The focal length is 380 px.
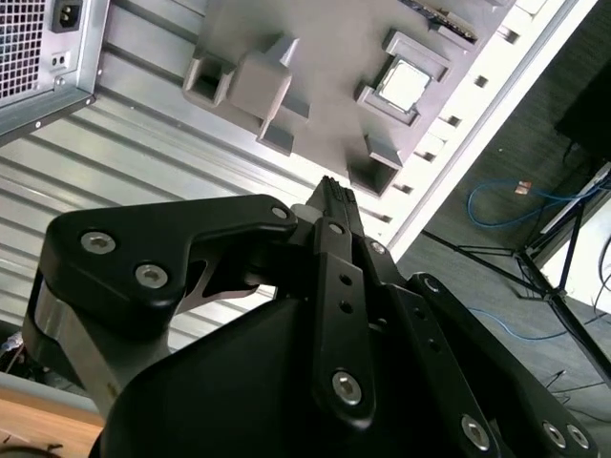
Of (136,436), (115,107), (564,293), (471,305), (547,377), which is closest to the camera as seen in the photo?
(136,436)

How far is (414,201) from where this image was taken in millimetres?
400

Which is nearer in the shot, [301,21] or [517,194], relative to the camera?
[301,21]

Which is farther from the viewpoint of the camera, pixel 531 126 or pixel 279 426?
pixel 531 126

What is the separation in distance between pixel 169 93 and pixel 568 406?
2.484m

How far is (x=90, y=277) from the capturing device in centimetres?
6.9

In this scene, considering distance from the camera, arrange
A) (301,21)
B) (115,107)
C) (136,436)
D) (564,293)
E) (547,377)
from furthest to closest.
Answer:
(547,377) → (564,293) → (115,107) → (301,21) → (136,436)

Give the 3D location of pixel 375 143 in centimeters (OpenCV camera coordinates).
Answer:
(6.6, -7.6, 35.0)

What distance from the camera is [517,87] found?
33.6 centimetres

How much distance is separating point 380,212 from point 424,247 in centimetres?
113.2

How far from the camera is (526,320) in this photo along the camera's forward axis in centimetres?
164.1

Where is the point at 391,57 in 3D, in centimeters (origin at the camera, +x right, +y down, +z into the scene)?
(7.5, -14.3, 32.1)

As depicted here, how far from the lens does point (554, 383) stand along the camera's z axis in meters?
1.876

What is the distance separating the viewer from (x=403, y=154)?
36.7cm

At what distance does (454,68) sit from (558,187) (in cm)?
125.2

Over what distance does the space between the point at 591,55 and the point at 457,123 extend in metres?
1.077

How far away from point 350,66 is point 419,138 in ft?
0.309

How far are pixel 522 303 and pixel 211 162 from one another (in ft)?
5.351

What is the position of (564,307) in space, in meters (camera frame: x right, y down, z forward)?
(0.749, 0.236, 1.076)

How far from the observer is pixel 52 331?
0.268 feet

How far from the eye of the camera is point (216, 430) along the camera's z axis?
56mm

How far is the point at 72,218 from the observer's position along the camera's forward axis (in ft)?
0.256

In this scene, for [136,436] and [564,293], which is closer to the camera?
[136,436]
